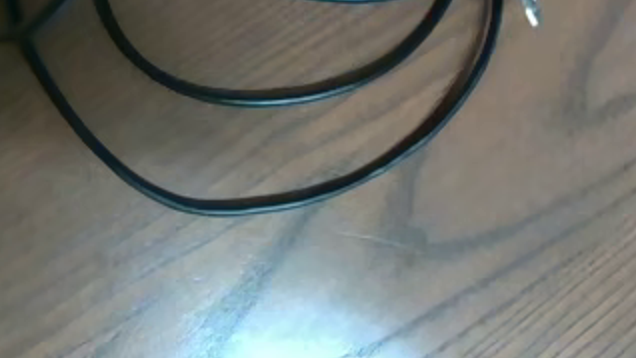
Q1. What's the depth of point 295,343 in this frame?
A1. 26.1 centimeters

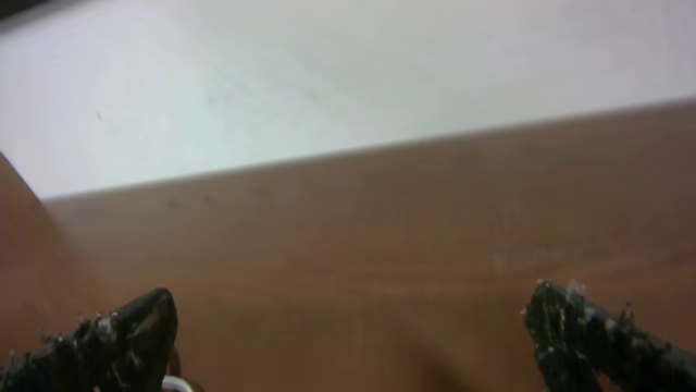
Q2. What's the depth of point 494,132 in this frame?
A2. 56.0 centimeters

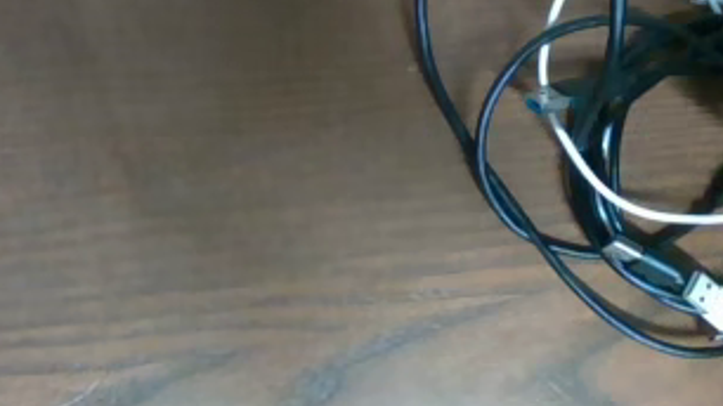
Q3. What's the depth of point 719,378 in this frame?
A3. 30.3 centimeters

